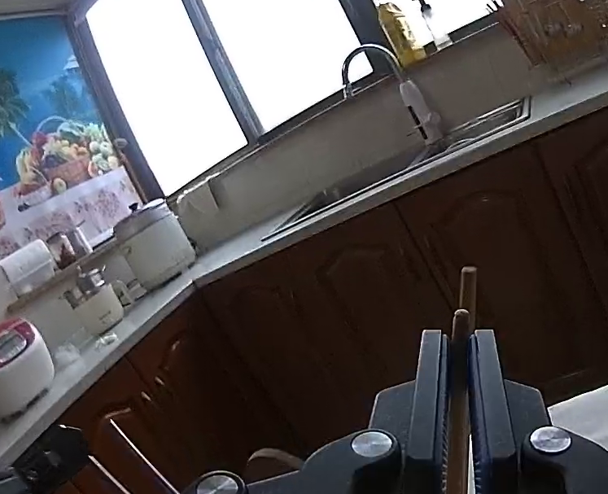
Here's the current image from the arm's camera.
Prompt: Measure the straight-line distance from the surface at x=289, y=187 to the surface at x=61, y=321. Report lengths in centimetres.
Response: 100

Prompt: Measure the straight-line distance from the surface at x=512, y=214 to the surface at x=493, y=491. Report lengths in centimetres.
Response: 109

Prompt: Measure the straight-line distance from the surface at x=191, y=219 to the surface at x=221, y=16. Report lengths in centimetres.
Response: 86

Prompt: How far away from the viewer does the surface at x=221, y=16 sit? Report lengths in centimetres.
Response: 198

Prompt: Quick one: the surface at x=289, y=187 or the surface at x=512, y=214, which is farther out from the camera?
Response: surface at x=289, y=187

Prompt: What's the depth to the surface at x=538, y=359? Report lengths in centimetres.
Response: 118

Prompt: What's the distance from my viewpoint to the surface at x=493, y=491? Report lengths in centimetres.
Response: 7

